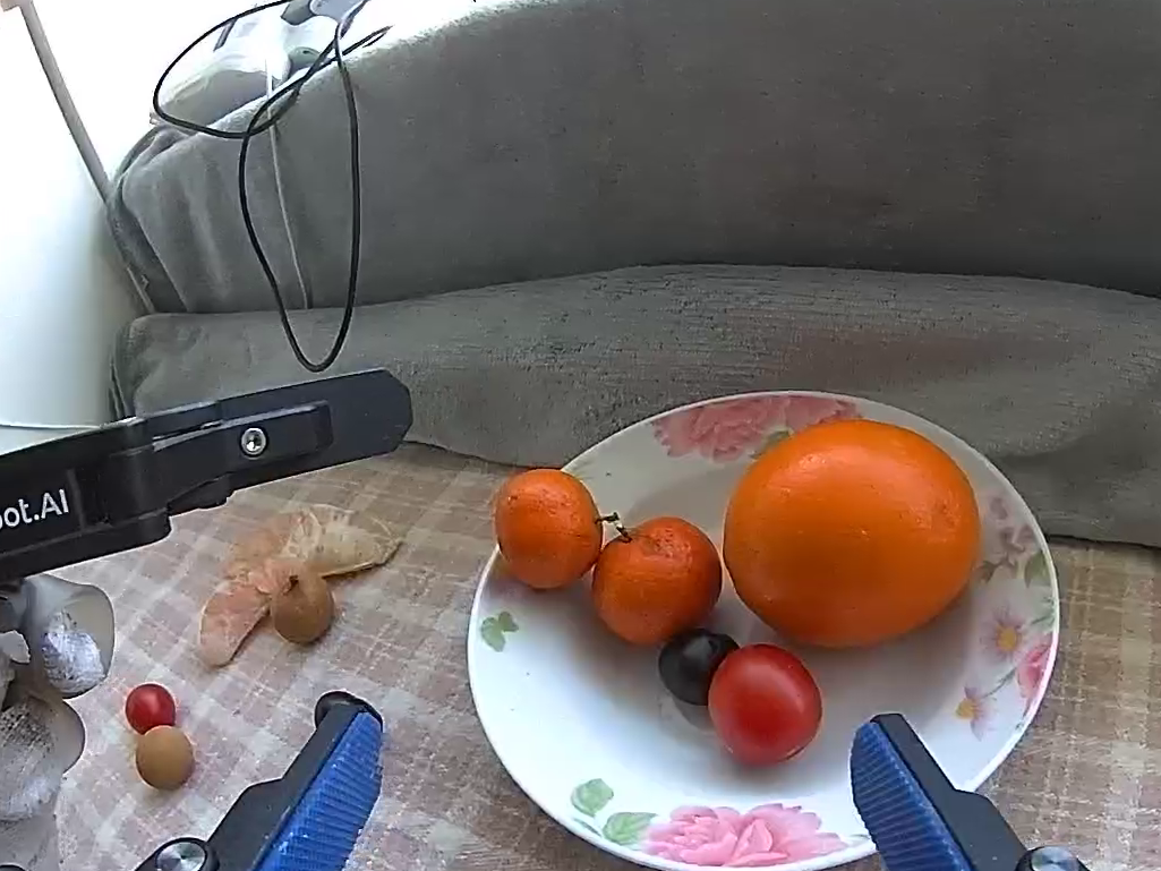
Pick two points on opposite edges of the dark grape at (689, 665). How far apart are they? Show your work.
Actual size ≈ 2.3 cm
Edges: (673, 696), (709, 630)
Apparent size = √((709 − 673)² + (696 − 630)²) = 75 px
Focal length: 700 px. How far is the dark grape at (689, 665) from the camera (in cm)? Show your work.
Distance from the camera = focal length × actual size / apparent size = 700 × 2.3 / 75 = 21.5 cm
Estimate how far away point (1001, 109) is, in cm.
17.0
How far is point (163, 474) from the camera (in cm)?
9.4
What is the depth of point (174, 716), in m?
0.264
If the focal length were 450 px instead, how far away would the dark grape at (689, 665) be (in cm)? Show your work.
Distance from the camera = focal length × actual size / apparent size = 450 × 2.3 / 75 = 13.8 cm
